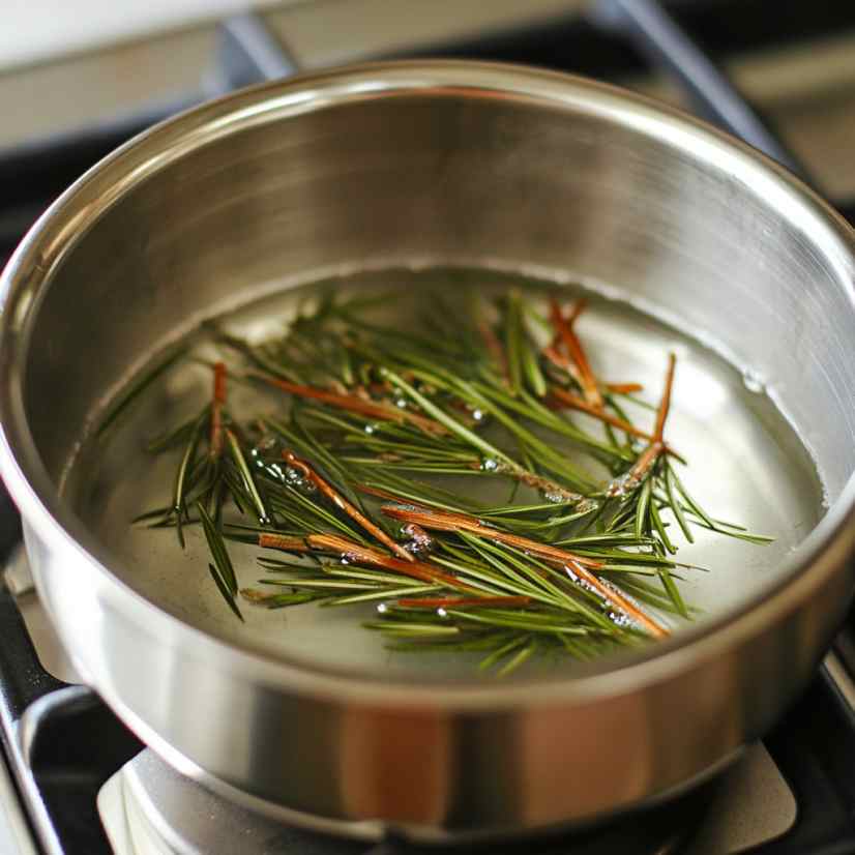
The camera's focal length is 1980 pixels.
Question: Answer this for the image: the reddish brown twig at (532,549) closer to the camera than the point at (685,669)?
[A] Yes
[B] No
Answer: [B]

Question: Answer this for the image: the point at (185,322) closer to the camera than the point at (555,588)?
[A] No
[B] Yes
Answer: [A]

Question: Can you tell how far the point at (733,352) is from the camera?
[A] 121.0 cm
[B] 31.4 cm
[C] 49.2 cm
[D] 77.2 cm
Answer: [C]

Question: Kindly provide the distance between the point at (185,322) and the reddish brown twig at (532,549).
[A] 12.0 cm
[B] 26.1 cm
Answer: [A]

